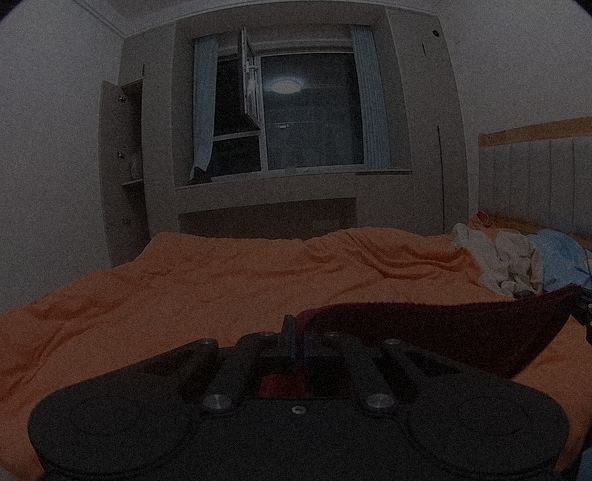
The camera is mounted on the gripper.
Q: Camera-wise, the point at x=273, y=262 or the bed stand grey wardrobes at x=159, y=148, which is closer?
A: point at x=273, y=262
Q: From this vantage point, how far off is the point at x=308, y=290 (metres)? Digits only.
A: 0.98
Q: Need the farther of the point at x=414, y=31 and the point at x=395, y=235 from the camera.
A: point at x=414, y=31
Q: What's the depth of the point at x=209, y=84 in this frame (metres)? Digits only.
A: 2.20
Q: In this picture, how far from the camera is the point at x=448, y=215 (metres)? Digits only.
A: 2.14
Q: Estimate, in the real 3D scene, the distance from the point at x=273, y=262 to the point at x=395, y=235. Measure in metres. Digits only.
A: 0.55
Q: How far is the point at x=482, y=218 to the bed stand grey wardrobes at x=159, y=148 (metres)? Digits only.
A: 2.43
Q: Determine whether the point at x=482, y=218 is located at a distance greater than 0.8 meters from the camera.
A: Yep.
